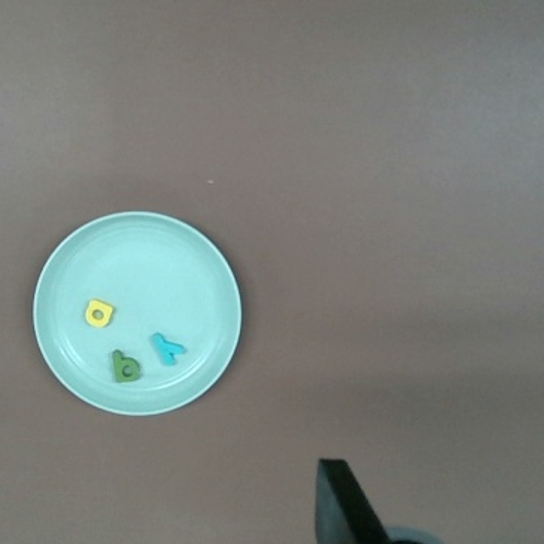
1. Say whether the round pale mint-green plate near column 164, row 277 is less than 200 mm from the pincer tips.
No.
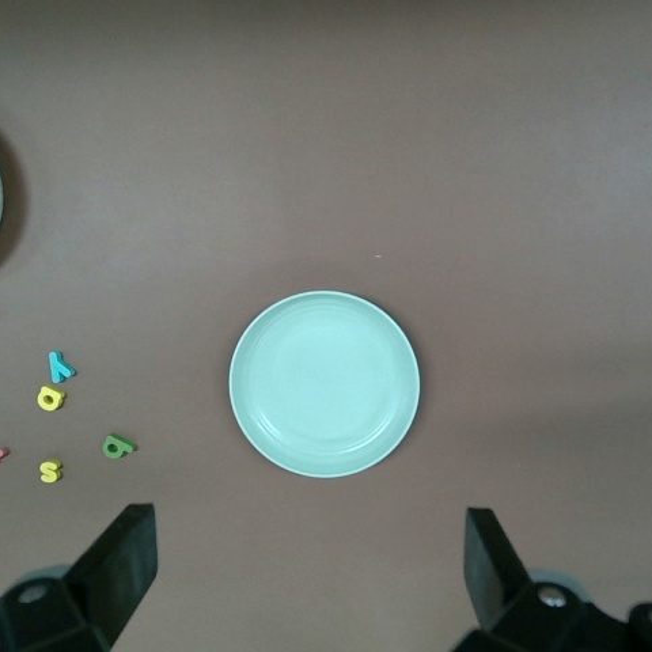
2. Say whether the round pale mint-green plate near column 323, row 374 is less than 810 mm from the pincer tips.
Yes.
